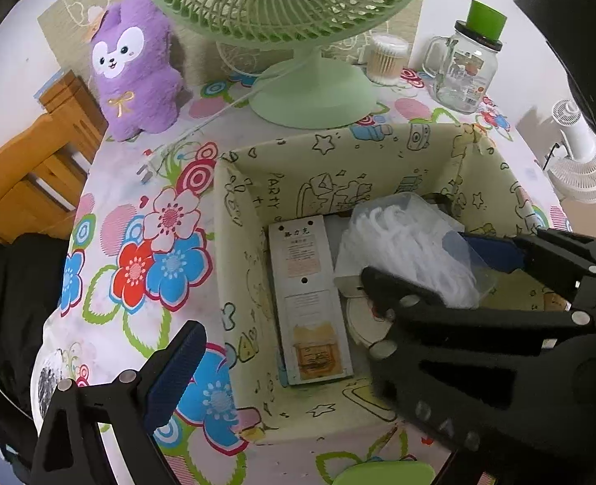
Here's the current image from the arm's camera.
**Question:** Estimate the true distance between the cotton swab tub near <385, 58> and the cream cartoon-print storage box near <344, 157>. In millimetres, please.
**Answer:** ~265 millimetres.

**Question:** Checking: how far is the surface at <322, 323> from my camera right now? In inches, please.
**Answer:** ~6.4 inches.

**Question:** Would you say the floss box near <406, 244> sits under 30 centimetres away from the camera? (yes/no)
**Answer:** Yes.

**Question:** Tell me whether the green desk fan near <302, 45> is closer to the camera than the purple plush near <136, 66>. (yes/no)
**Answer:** Yes.

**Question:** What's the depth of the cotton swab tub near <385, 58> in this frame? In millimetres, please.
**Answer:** ~278 millimetres.

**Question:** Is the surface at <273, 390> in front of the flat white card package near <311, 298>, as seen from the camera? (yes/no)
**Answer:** Yes.

